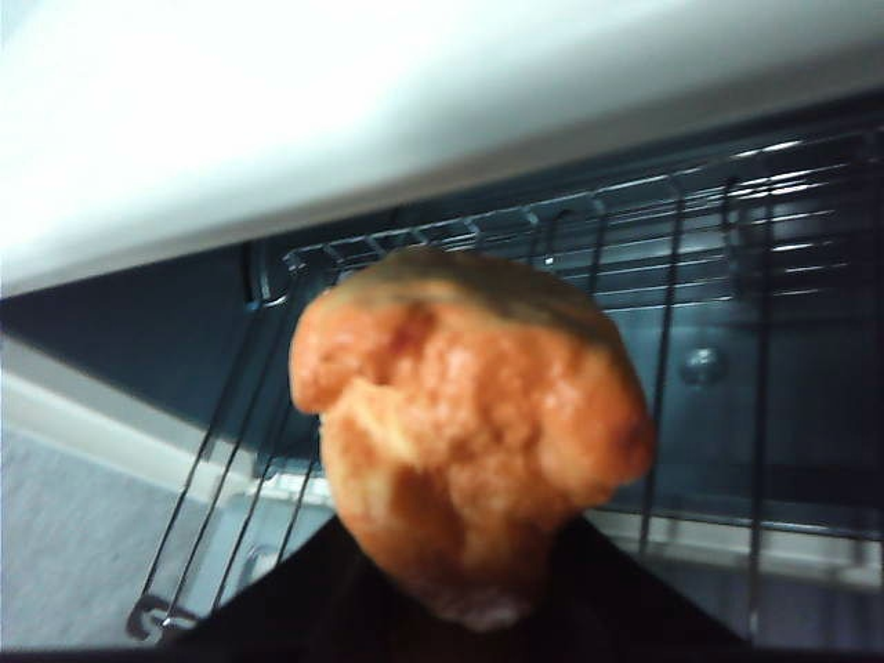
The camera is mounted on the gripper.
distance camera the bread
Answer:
About 7.5 cm
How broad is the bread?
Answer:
About 4.3 cm
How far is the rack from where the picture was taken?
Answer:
About 22.4 cm
